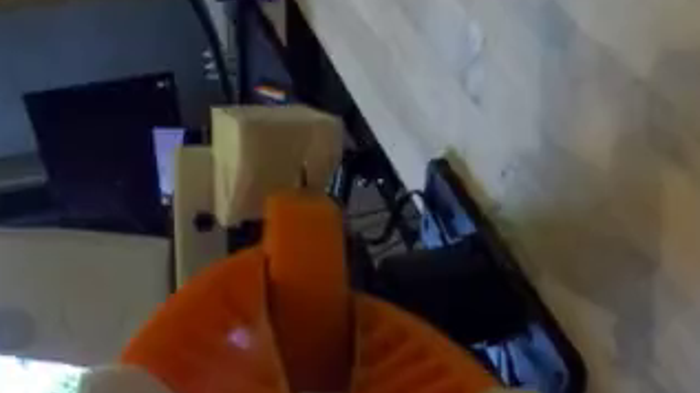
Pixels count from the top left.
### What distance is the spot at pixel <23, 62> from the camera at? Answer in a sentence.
The camera is 2.804 m from the spot at pixel <23, 62>.

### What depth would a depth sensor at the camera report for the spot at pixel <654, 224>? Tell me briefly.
Around 0.335 m.

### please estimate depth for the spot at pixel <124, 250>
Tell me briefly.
Depth: 0.318 m.

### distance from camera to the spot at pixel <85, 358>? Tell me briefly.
0.328 m.

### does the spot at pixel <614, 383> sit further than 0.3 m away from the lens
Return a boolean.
True

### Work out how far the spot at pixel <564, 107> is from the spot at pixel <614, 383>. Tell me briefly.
Around 0.133 m, point to point.

